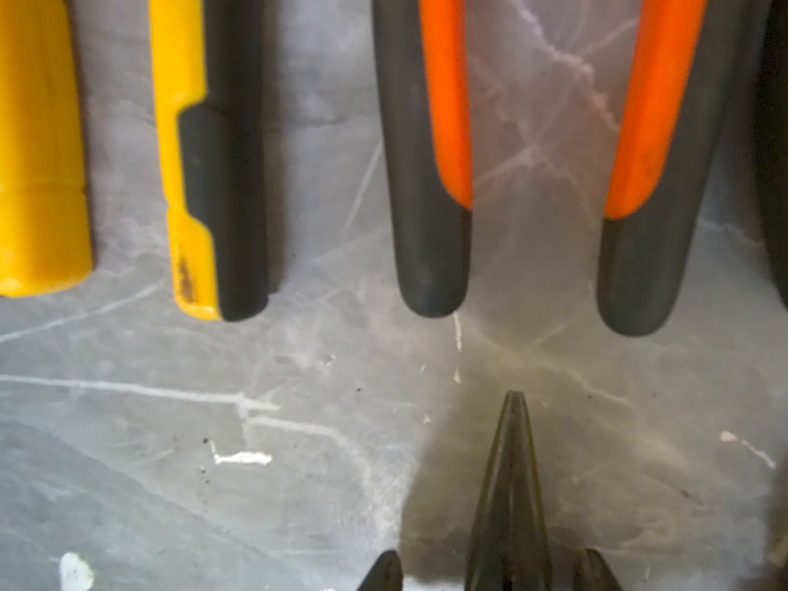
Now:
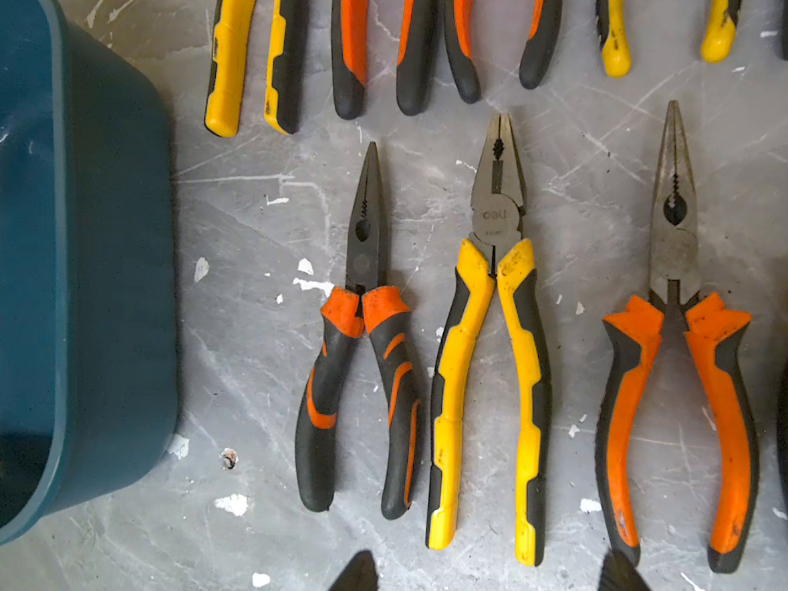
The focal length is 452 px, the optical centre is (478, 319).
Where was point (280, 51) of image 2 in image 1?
[197, 90]
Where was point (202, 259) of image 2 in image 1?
[72, 557]
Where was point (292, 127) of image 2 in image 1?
[259, 302]
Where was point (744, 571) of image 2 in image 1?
out of view
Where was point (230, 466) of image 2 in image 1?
out of view
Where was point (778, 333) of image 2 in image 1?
out of view
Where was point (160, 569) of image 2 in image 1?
out of view
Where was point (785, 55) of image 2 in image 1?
out of view
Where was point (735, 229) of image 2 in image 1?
out of view
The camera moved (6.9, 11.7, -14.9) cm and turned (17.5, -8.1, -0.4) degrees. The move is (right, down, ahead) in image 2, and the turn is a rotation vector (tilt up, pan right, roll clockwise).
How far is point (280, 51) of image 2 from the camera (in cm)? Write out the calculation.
Match in image 1: (197, 90)
Lens distortion: small, but non-square pixels can throw off triangulation
Depth by eye ≈ 23.0 cm
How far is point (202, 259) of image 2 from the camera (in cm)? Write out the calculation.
Match in image 1: (72, 557)
Lens distortion: small, but non-square pixels can throw off triangulation
Depth by eye ≈ 25.0 cm
